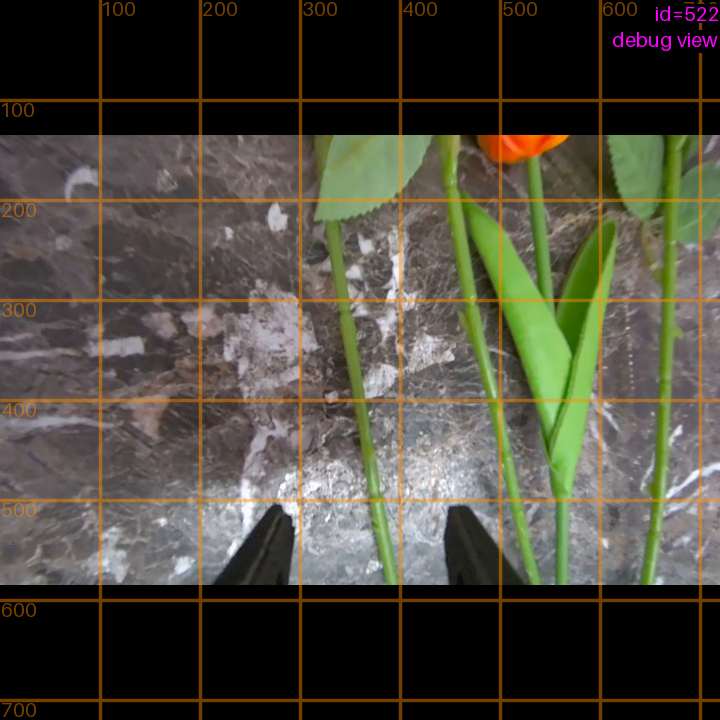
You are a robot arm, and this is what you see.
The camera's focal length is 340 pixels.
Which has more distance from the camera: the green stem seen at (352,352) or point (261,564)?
The green stem seen at (352,352)

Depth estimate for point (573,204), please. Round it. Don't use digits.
Fourteen centimetres

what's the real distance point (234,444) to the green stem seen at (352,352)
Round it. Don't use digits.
Five centimetres

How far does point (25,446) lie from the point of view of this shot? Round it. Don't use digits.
Twelve centimetres

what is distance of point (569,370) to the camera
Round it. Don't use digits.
Thirteen centimetres

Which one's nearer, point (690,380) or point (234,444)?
Point (234,444)

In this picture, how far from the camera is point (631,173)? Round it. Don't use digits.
Thirteen centimetres

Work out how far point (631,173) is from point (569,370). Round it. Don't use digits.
Eight centimetres

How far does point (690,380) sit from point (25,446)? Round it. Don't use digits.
Twenty-eight centimetres

